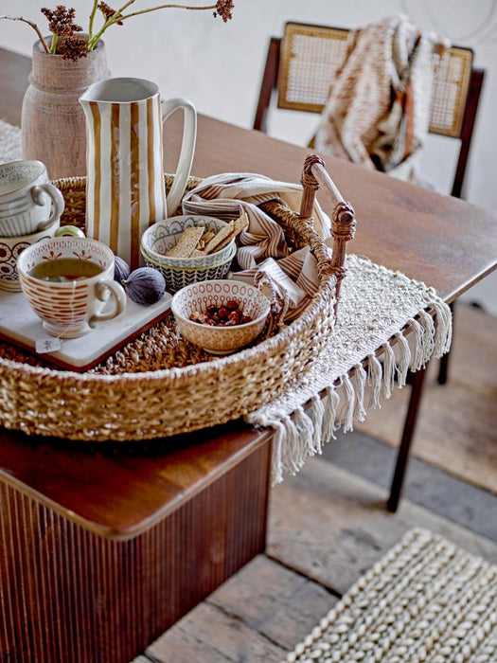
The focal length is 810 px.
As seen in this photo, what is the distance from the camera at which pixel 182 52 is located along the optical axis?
2.41 metres

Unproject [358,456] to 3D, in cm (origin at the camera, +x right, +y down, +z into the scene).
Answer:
(25, 29, 184)

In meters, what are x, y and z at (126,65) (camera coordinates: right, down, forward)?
(-0.35, -0.76, 2.31)

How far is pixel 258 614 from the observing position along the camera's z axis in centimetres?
143

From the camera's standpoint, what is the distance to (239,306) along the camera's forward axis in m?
0.80

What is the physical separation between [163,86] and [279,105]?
817 mm

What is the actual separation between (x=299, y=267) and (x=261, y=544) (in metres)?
0.81

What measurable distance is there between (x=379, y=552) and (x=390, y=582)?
0.11 m

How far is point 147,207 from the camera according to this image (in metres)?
0.87

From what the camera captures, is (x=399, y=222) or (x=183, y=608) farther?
(x=183, y=608)

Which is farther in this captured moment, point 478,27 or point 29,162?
point 478,27

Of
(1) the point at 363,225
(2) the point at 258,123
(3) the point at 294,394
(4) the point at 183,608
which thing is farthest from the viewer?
(2) the point at 258,123

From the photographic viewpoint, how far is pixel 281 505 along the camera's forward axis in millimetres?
1691

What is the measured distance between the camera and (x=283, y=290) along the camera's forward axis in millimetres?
818

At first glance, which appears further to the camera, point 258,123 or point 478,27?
point 478,27

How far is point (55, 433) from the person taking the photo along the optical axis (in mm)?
682

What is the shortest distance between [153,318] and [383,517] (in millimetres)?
1022

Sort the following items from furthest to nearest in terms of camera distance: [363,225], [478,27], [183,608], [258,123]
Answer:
[478,27], [258,123], [183,608], [363,225]

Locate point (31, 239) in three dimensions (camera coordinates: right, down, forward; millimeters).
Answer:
(-214, -91, 798)

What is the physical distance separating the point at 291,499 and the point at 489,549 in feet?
1.34

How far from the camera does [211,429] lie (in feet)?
2.34

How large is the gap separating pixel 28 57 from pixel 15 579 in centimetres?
98

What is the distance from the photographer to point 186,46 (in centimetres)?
241
